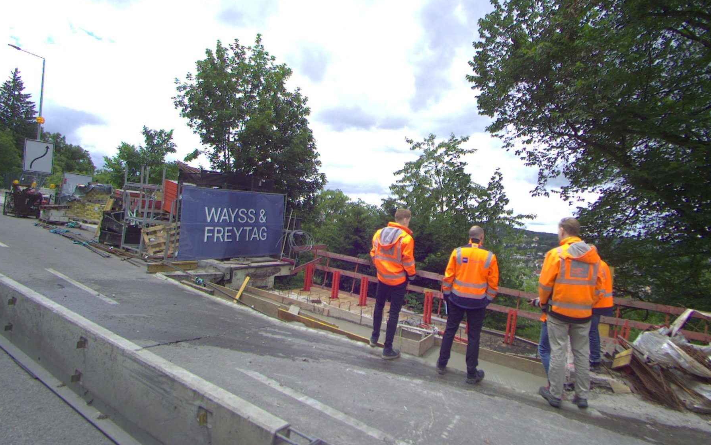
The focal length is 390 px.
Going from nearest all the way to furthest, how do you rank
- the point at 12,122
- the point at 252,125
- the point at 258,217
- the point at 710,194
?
the point at 710,194 → the point at 258,217 → the point at 252,125 → the point at 12,122

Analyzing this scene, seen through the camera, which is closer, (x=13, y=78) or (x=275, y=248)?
(x=275, y=248)

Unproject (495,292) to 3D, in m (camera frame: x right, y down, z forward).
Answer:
(1.60, 0.77, 4.46)

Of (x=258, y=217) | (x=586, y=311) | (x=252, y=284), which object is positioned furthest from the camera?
(x=258, y=217)

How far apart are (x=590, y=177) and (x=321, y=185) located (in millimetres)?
9683

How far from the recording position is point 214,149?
17.1 metres

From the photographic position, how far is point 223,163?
17.3m

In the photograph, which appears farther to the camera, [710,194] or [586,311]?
[710,194]

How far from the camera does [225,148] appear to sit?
17.8 meters

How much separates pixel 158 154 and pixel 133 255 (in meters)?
14.1

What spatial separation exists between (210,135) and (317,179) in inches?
199

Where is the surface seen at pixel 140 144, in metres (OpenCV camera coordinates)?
(-13.07, -4.53, 24.15)

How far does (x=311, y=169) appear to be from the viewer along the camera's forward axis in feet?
52.4

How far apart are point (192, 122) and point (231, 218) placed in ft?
30.8

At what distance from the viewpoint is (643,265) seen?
12.8 meters

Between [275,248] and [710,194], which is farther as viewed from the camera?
[275,248]

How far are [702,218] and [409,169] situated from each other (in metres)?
8.49

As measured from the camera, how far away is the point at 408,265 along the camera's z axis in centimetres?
474

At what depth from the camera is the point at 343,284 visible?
46.9 feet

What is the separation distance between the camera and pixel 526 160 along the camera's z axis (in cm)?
1144

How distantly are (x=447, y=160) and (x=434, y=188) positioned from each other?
7.89ft

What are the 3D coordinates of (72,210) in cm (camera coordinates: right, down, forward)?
(-1240, -50, 1738)

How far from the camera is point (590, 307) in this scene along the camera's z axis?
3988mm
